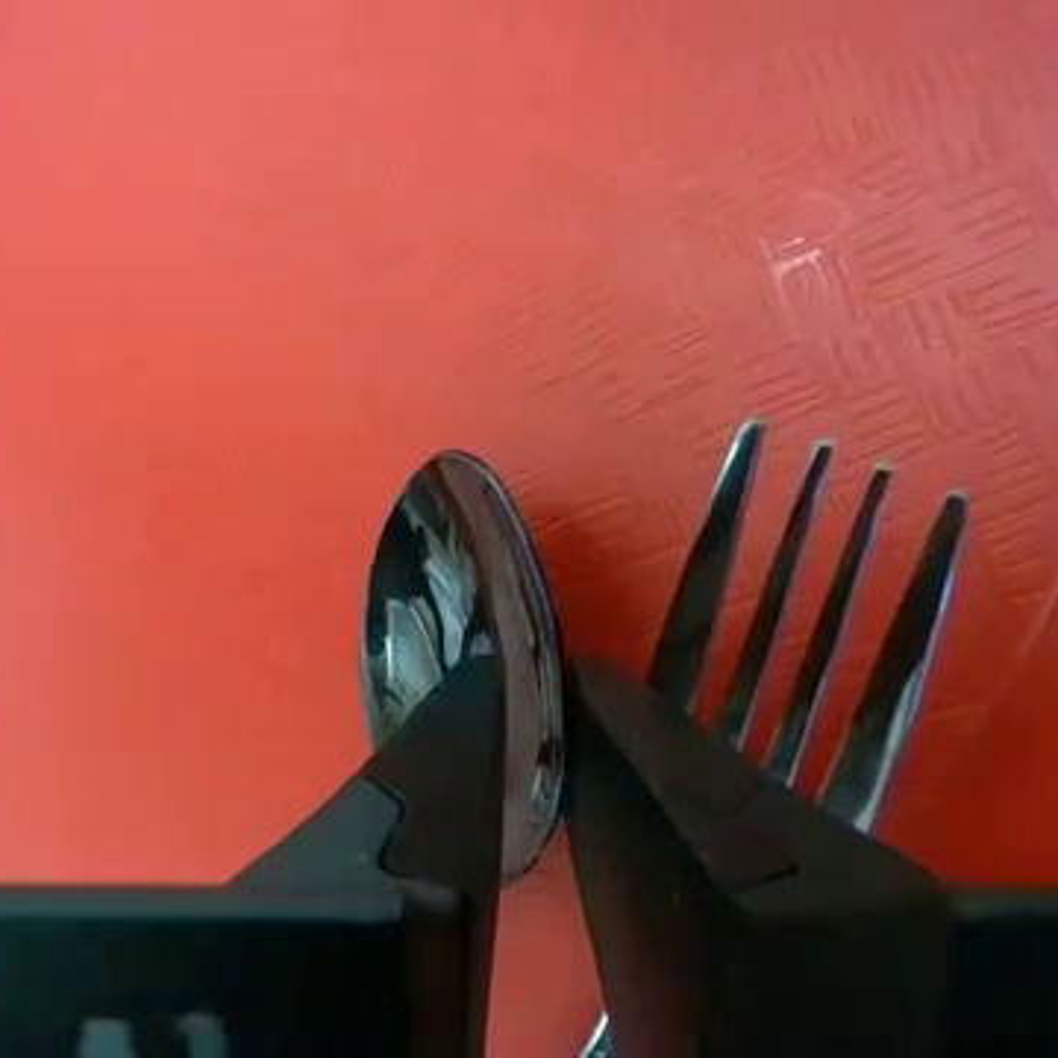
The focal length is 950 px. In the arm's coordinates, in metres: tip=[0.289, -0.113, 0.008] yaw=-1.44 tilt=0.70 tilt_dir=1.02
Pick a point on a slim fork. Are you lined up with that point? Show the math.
Slim fork: at (812, 648)
Going straight down, the gripper lands at: (579, 687)
Error right in the picture ≈ 0.029 m
Error up in the picture ≈ 0.006 m
Picture right, in the arm's axes = (cos(yaw), sin(yaw)) = (cos(-1.44), sin(-1.44)) = (0.130, -0.991)
Picture up, in the arm's axes = (-sin(yaw), cos(yaw)) = (0.991, 0.130)
Move = error right * picture right + error up * picture up = 0.029 * (0.130, -0.991) + 0.006 * (0.991, 0.130) = (0.010, -0.028) m
Goal = tip + move = (0.289, -0.113) + (0.010, -0.028) = (0.299, -0.141) m
Length of the move = sqrt(0.010^2 + (-0.028)^2) = 0.030 m
Lined up (within 0.02 m)? 0.030 >= 0.02, so no
